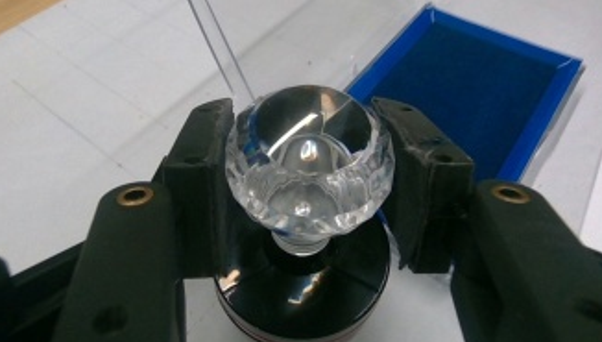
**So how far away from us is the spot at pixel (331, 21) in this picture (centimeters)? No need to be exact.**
25 cm.

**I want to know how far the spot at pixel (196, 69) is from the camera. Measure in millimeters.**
227 mm.

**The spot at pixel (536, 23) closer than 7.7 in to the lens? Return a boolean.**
False

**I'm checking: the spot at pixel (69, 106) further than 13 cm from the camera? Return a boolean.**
True

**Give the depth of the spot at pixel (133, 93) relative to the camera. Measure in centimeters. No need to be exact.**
22 cm.

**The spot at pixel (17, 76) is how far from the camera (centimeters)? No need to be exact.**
23 cm.

